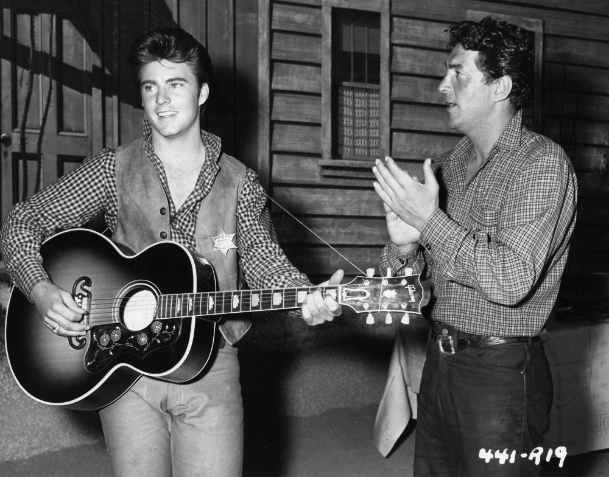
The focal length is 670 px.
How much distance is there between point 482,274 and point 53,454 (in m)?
3.60

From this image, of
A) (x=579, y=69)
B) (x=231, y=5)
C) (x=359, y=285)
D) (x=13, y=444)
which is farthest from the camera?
(x=579, y=69)

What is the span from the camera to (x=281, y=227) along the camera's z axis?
5.56 meters

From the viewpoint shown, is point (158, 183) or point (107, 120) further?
point (107, 120)

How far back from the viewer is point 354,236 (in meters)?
5.86

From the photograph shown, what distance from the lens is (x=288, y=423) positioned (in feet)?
17.4

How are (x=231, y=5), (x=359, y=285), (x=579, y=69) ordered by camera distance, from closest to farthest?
(x=359, y=285)
(x=231, y=5)
(x=579, y=69)

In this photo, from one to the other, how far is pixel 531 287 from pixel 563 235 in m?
0.34

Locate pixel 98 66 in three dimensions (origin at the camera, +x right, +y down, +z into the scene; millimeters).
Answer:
(-1597, -1341, 5172)

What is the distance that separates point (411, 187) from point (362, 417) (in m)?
3.77

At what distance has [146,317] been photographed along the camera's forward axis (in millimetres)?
2406

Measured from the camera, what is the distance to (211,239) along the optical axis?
2439mm

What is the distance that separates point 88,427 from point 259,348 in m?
1.41

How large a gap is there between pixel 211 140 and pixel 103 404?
3.41 feet

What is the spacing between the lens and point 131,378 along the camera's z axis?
2.30 m

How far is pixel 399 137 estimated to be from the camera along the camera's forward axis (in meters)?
6.03

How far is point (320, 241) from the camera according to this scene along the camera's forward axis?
5.64 meters

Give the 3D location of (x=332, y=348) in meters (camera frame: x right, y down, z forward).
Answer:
(0.23, 0.92, 5.56)

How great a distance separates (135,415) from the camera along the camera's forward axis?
88.8 inches

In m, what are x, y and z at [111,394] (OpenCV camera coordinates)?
(-0.67, 0.54, 2.30)

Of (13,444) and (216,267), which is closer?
(216,267)

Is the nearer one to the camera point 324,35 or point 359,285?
point 359,285

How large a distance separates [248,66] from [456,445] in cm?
376
